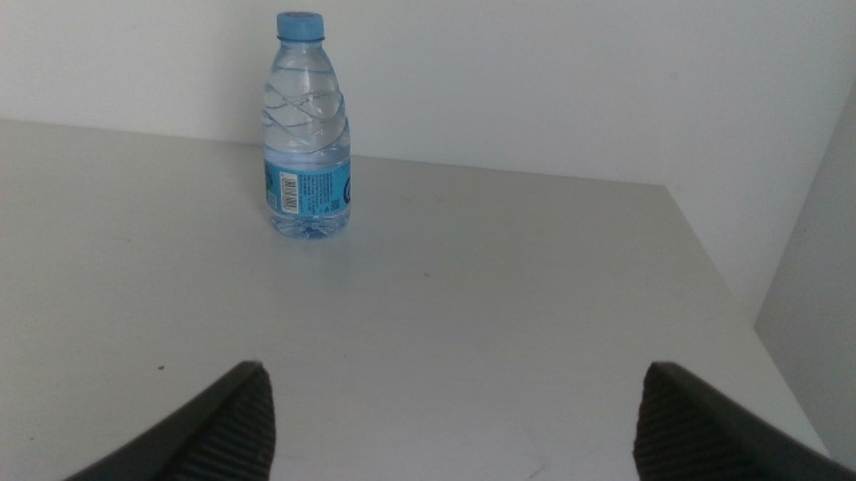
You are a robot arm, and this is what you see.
**Please find the distance between the bottle and the gripper's fingertips.**
36.4 cm

